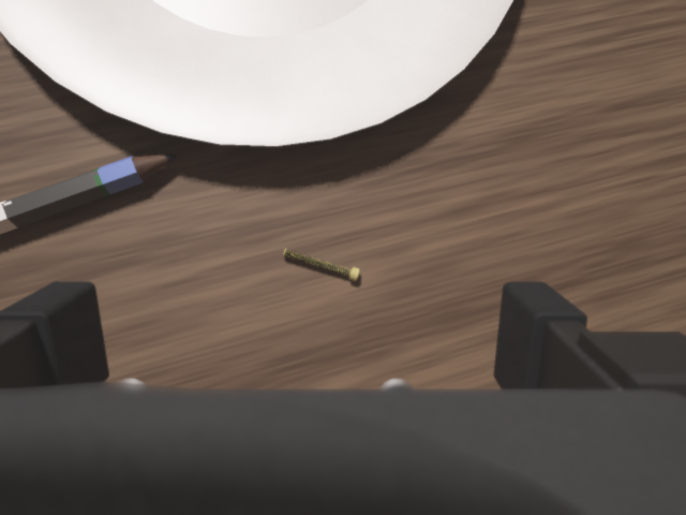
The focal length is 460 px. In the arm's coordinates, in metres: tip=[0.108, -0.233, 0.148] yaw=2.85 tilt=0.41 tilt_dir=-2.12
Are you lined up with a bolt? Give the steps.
Bolt: pixel (323, 264)
Where the gripper would land: (297, 324)
Error right in the image ≈ 0.009 m
Error up in the image ≈ 0.020 m
Image right, in the arm's axes = (cos(yaw), sin(yaw)) = (cos(2.85), sin(2.85)) = (-0.958, 0.287)
Image up, in the arm's axes = (-sin(yaw), cos(yaw)) = (-0.287, -0.958)
Move = error right × image right + error up × image up = 0.009 × (-0.958, 0.287) + 0.020 × (-0.287, -0.958) = (-0.014, -0.017) m
New position = tip + move = (0.108, -0.233) + (-0.014, -0.017) = (0.094, -0.250) m
Distance to move = √((-0.014)² + (-0.017)²) = 0.022 m
Lined up (within 0.02 m)? 0.022 ≥ 0.02, so no
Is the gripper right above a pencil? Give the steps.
Pencil: pixel (78, 190)
Where the gripper would land: (297, 324)
Error right in the image ≈ -0.071 m
Error up in the image ≈ 0.043 m
Image right, in the arm's axes = (cos(yaw), sin(yaw)) = (cos(2.85), sin(2.85)) = (-0.958, 0.287)
Image up, in the arm's axes = (-sin(yaw), cos(yaw)) = (-0.287, -0.958)
Move = error right × image right + error up × image up = -0.071 × (-0.958, 0.287) + 0.043 × (-0.287, -0.958) = (0.056, -0.062) m
New position = tip + move = (0.108, -0.233) + (0.056, -0.062) = (0.164, -0.295) m
Distance to move = √(0.056² + (-0.062)²) = 0.084 m
Lined up (within 0.02 m)? 0.084 ≥ 0.02, so no
